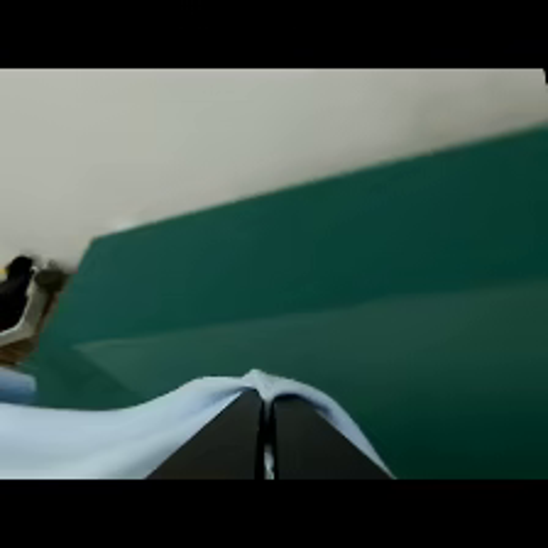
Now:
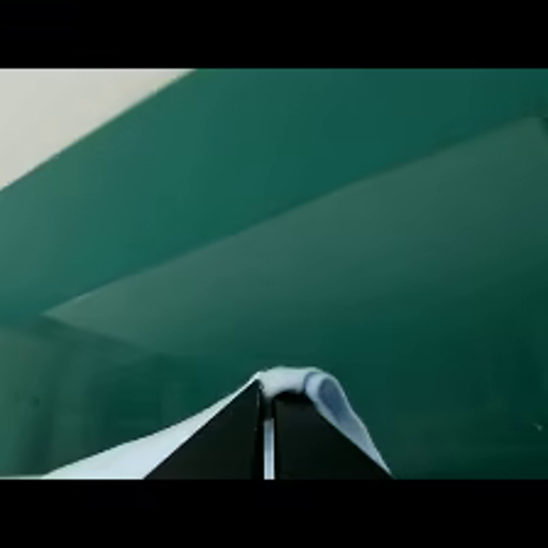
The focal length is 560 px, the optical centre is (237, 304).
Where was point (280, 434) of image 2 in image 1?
on the gripper
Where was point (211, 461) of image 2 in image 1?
on the gripper
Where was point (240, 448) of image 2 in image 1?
on the gripper
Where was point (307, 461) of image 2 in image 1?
on the gripper
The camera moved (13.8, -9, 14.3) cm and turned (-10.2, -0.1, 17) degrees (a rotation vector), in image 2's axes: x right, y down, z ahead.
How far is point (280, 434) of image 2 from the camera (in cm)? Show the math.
Match in image 1: it moves with the camera, so can't triangulate
Depth by eye ≈ 15.4 cm
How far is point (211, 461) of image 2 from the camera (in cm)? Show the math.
Match in image 1: it moves with the camera, so can't triangulate
Depth by eye ≈ 13.4 cm
